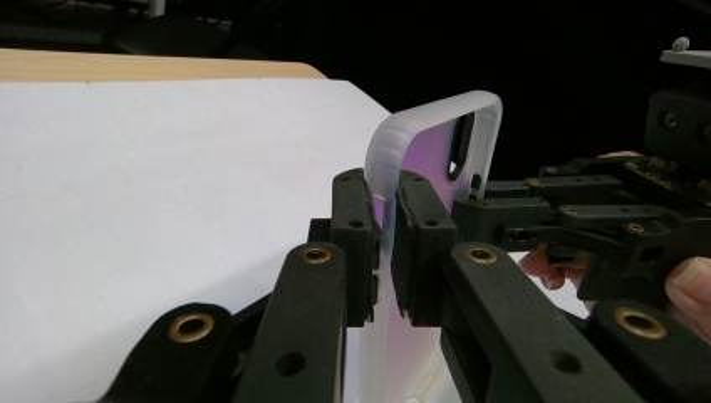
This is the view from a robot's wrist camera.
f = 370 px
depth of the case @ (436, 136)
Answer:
14.9 cm
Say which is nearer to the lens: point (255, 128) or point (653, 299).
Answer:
point (653, 299)
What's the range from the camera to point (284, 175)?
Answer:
36.4 cm
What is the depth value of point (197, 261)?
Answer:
25.4 cm
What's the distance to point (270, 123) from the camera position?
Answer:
42.7 cm
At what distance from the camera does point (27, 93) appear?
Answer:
30.6 cm
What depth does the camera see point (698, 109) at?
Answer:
15.4 cm
